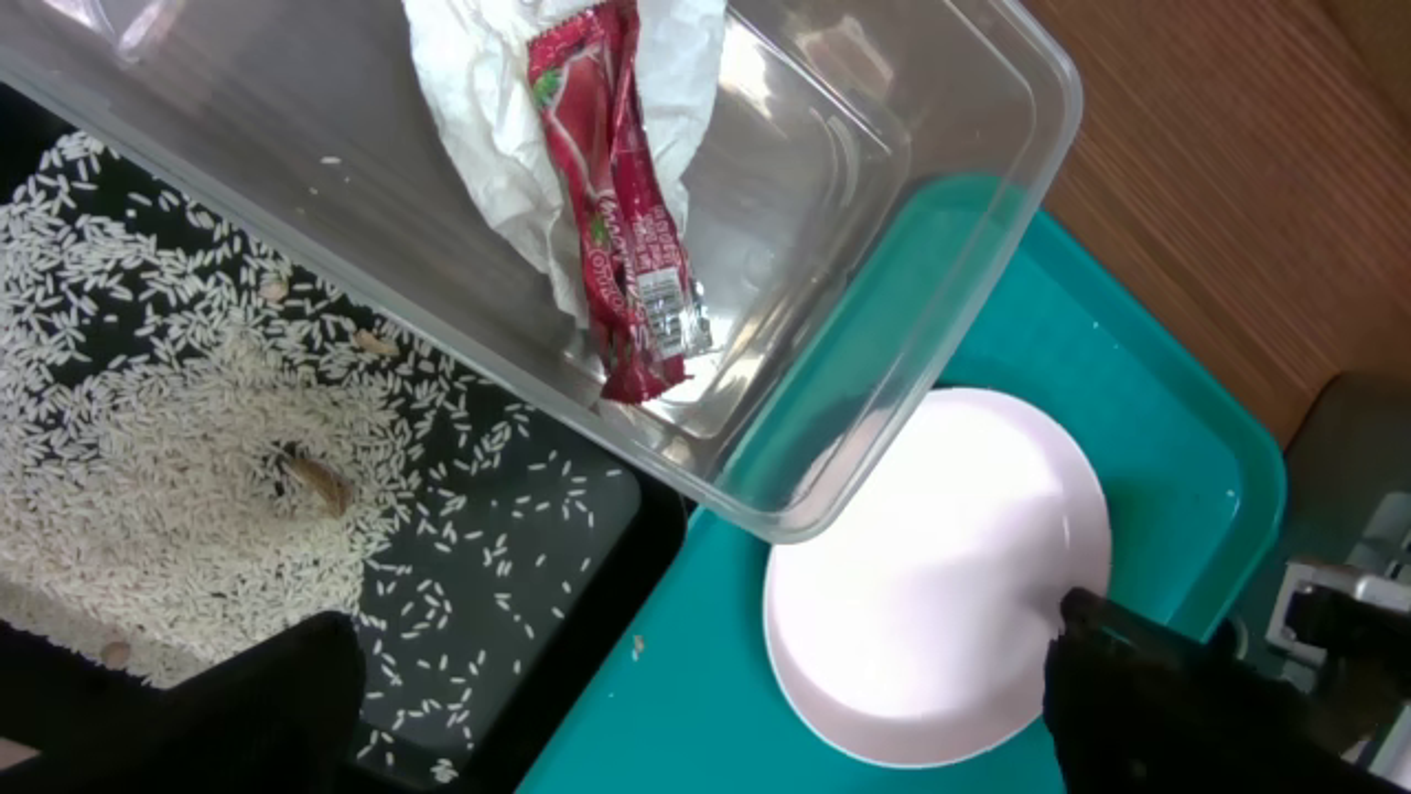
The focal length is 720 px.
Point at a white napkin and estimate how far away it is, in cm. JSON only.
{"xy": [472, 34], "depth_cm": 23.8}
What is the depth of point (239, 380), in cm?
26.3
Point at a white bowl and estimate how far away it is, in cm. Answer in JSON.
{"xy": [913, 620], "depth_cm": 36.0}
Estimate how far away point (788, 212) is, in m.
0.31
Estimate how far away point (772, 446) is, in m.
0.31
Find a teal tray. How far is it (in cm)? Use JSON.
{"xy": [684, 724], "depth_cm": 33.4}
